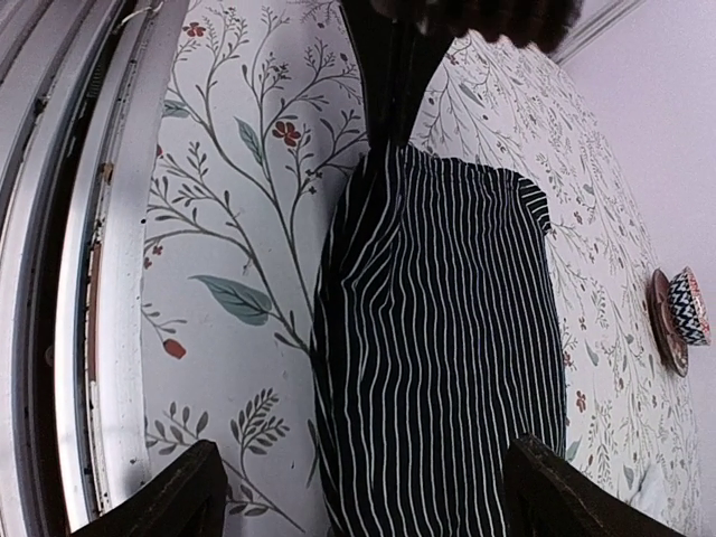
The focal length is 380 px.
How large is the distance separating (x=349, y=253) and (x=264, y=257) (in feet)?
0.123

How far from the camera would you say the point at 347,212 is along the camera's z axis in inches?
6.94

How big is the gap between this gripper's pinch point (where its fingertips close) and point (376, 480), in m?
0.058

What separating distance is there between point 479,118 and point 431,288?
19.8cm

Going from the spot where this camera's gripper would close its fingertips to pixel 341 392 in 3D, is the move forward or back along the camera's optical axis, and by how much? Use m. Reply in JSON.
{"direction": "forward", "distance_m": 0.052}

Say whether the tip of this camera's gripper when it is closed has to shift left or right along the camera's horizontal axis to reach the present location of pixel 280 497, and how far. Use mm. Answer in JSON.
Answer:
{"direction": "left", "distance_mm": 31}

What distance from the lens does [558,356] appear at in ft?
0.714

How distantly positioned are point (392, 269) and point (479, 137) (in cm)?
17.9

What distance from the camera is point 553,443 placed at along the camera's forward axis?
0.192 meters

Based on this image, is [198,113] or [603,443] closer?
[198,113]

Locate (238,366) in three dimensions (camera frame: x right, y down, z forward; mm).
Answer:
(-45, 37, 134)

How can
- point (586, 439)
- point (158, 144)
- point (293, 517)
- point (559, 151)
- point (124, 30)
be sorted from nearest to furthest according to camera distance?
point (293, 517), point (158, 144), point (124, 30), point (586, 439), point (559, 151)

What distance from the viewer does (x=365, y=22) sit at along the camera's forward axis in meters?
0.107

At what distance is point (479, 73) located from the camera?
14.05 inches

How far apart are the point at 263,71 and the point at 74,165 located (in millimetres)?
117

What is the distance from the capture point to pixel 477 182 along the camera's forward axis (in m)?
0.244

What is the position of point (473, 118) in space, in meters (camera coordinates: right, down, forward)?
(0.099, -0.128, 0.304)

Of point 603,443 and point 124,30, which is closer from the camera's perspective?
point 124,30

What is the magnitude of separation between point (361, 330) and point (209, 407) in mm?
70

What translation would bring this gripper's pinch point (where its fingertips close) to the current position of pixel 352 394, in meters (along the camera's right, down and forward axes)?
(-0.004, -0.001, 0.054)

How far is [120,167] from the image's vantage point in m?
0.137

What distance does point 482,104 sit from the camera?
0.325 meters

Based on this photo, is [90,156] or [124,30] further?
[124,30]

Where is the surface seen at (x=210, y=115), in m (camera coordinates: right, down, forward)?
(-0.073, -0.073, 0.167)

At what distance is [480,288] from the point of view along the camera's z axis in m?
0.211

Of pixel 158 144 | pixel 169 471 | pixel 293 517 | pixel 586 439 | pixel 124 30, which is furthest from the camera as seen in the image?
pixel 586 439

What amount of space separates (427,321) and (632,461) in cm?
28.5
